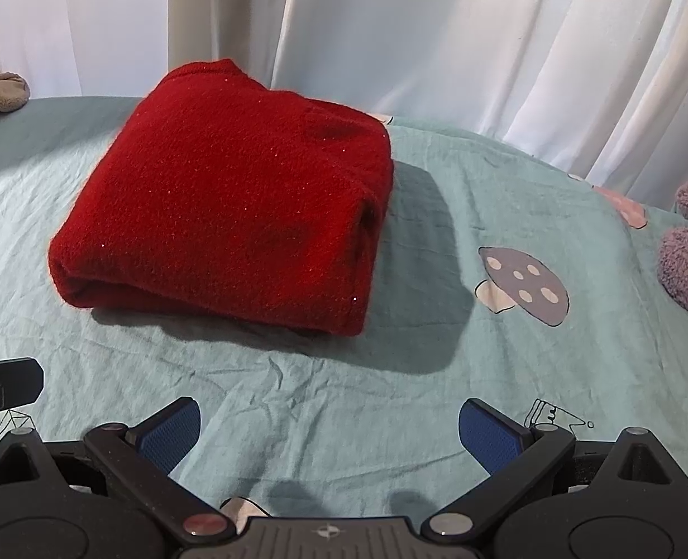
Q1. Can you tell how far the spot at 619,184 is from the camera? Report lengths in cm. Round it.
A1. 56 cm

Q2. Tell me the distance from the viewpoint to the spot at 382,80. Report lengths in cm. Round it.
A2. 52 cm

Q3. The spot at 6,97 is how far from the camera? Report lengths in cm. Round it.
A3. 44 cm

Q4. If you stretched a string from the spot at 619,184 straight to the spot at 571,339, how long would it be? Report lengths in cm. Round it.
A4. 41 cm

Q5. What's the depth to the spot at 166,435? Report lengths in cm. Round it.
A5. 10 cm

Q6. How much farther away does the spot at 496,248 sit than the spot at 488,364? Report lengths in cm. Round it.
A6. 9 cm

